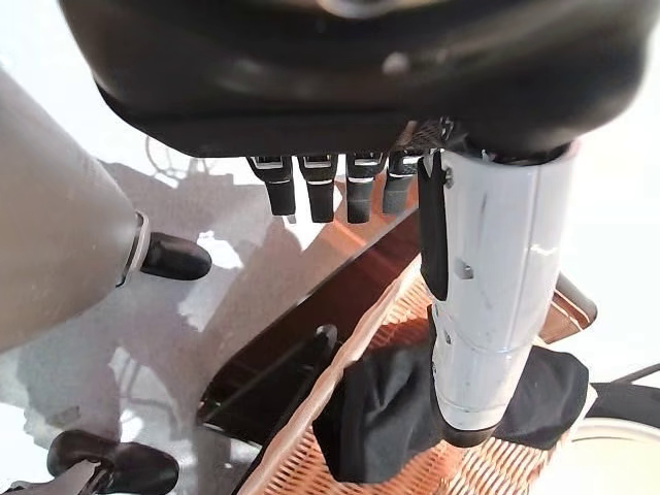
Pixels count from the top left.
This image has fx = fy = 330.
So how far is the cloth near (x=375, y=411) from the spot at (x=348, y=249)?
Answer:
16.2 inches
Tell which is farther away: the spot at (x=370, y=439) or the spot at (x=561, y=357).
Answer:
the spot at (x=561, y=357)
5 inches: is the cloth near (x=375, y=411) farther than that from the camera? Answer yes or no.
Answer:
yes
does the spot at (x=565, y=325) sit closer to the lens than the spot at (x=152, y=244) does
Answer yes or no.
Answer:
yes
Distance from camera to the spot at (x=348, y=249): does it exceed 54 inches? Answer yes or no.
Answer:
no
What's the depth of the spot at (x=560, y=337) in this frame?
Answer:
15.4 inches
Could you estimate how far the spot at (x=362, y=466) is from the camera?
Answer:
7.4 inches
